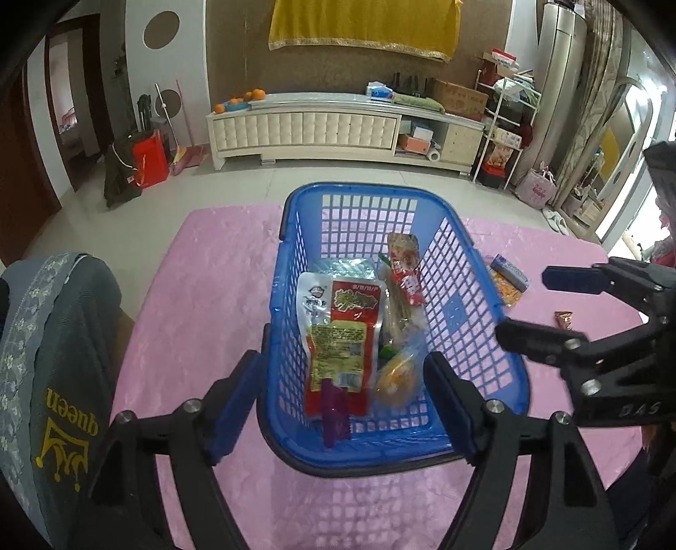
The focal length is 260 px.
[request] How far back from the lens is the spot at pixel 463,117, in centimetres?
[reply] 120
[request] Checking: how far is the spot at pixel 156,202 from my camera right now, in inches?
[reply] 45
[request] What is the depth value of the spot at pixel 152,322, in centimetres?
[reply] 27
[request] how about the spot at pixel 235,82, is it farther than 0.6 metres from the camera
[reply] yes
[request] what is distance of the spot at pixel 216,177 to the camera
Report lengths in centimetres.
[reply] 129
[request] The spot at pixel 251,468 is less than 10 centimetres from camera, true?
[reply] no
